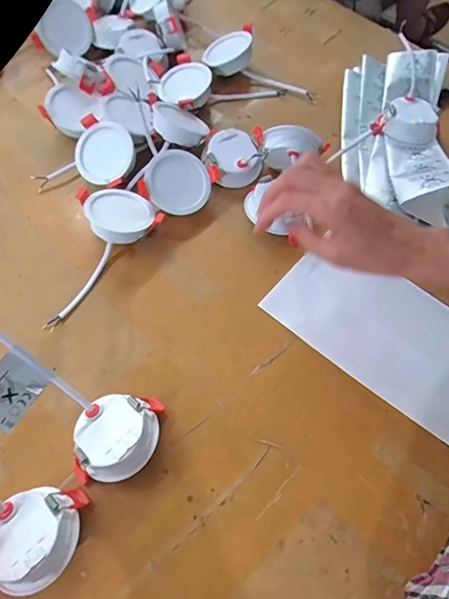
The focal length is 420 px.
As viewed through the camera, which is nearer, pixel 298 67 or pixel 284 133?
pixel 284 133

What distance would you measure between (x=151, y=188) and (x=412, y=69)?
399mm

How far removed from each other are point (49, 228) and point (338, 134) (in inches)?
15.00

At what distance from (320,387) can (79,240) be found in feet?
1.000

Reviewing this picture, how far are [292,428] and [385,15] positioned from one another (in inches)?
80.44

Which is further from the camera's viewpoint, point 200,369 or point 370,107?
point 370,107

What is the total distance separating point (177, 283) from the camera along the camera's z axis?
44.5 cm

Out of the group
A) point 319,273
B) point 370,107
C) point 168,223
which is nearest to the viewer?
point 319,273

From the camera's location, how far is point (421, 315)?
0.425 meters

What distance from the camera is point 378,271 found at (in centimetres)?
34.4

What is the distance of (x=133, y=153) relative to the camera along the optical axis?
485 millimetres

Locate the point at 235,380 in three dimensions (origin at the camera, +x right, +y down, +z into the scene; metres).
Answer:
(0.010, 0.077, 0.399)

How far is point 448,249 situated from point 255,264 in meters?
0.195

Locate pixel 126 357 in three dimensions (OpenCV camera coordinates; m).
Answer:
(-0.095, 0.056, 0.408)

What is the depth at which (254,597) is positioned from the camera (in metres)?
0.319

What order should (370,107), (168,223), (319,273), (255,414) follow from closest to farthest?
(255,414), (319,273), (168,223), (370,107)

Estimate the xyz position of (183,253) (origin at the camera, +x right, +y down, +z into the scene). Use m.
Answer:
(-0.045, -0.050, 0.462)

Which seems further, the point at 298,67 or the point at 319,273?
the point at 298,67

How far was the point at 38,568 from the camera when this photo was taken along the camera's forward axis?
300 millimetres

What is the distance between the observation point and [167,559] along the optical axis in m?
0.331

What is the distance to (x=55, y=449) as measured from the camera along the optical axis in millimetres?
371

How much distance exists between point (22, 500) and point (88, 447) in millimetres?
61

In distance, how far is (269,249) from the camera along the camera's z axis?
18.62 inches
